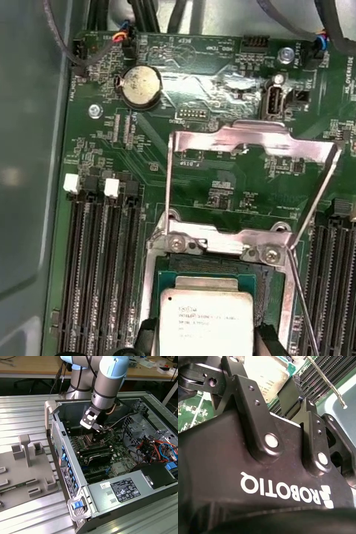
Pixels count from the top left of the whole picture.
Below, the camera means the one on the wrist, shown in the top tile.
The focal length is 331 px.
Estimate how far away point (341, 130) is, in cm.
16.0
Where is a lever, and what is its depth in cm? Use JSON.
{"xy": [298, 284], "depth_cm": 15.6}
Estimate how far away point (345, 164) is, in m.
0.160
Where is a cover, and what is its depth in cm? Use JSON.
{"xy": [250, 141], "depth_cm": 11.7}
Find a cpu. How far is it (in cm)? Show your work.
Pixel: (206, 332)
Edge pixels: (156, 331), (253, 335)
Apparent size = √((253 - 156)² + (335 - 331)²) = 97 px
Actual size ≈ 4.1 cm
Depth = focal length · actual size / apparent size = 331 · 4.1 / 97 = 14.0 cm
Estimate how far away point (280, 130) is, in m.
0.111
